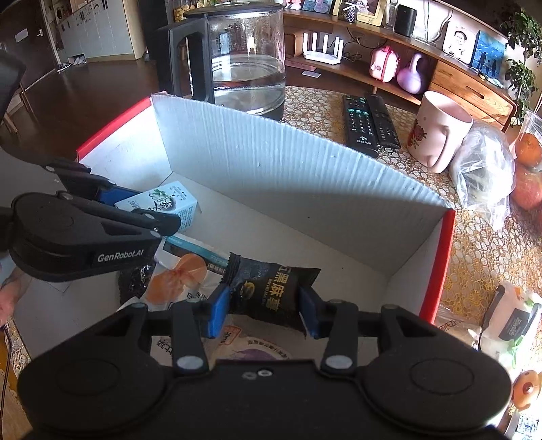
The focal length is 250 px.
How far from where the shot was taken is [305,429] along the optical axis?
0.037 meters

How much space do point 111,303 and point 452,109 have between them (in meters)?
0.496

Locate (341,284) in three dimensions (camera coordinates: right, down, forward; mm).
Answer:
(66, 47, 213)

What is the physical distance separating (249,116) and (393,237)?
0.463 feet

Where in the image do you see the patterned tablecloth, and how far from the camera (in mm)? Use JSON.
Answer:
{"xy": [481, 244], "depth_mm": 237}

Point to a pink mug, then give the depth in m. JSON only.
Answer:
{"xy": [440, 132], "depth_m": 0.252}

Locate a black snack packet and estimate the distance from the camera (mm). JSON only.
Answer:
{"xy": [271, 291], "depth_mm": 143}

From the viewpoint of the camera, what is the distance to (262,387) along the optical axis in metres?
0.049

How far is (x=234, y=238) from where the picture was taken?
0.240 meters

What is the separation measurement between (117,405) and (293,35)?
1.730 metres

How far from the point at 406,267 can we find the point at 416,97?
144.9 centimetres

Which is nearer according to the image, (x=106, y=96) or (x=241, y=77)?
(x=241, y=77)

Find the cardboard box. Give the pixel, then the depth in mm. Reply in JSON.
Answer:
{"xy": [305, 176], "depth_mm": 186}

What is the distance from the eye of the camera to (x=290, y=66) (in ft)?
4.693

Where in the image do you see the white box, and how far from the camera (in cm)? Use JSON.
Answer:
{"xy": [163, 205], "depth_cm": 19.1}

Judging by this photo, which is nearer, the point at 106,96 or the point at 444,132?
the point at 444,132

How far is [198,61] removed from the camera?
23.4 centimetres

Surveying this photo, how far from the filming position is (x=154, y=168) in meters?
0.262

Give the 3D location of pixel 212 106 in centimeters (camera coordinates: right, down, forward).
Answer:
(-4.3, -10.0, 18.3)

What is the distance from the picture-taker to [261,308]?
143 millimetres

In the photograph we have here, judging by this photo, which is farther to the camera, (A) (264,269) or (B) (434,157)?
(B) (434,157)

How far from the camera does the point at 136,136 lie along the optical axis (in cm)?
21.5

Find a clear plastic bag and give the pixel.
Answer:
[484,176]
